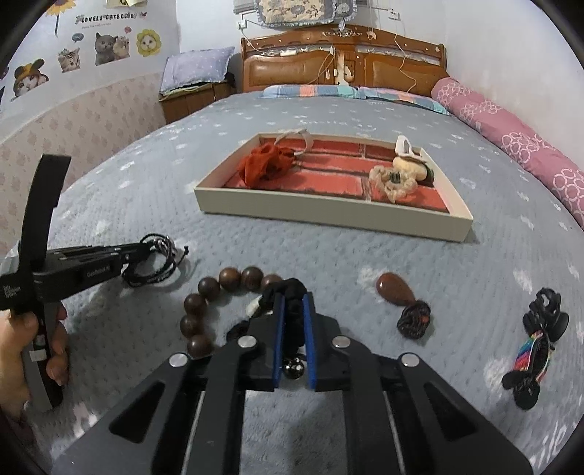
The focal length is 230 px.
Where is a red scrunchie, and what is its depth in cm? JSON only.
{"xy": [264, 163], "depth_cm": 27.7}
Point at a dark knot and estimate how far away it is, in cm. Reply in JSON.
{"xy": [414, 320], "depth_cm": 13.7}
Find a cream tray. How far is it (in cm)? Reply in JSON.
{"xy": [328, 216], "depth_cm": 23.3}
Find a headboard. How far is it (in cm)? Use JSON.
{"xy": [339, 69], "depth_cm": 138.4}
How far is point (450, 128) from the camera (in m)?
0.718
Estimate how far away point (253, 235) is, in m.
0.236
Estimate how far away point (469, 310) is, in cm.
14.8
